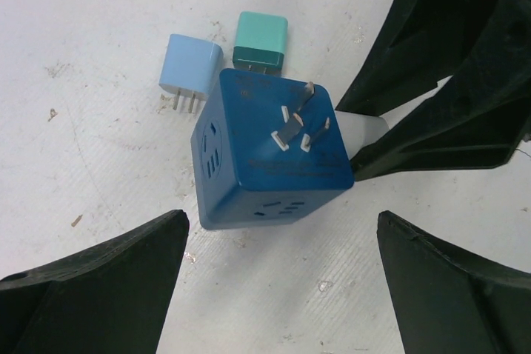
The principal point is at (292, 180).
### Report the vector from the camera to the light blue charger as three numbers in meters, with axes x right, y down, z forward.
(-0.078, -0.092, 0.251)

### Where in 3D space is the blue cubic plastic socket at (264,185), relative to the camera? Use the camera axes x right, y down, z forward and give the answer in meters.
(-0.011, 0.002, 0.125)

### To reach the teal plug, what x, y, z offset in meters should be added to the fingertip position? Axes are the camera's: x right, y down, z forward.
(-0.019, -0.139, 0.108)

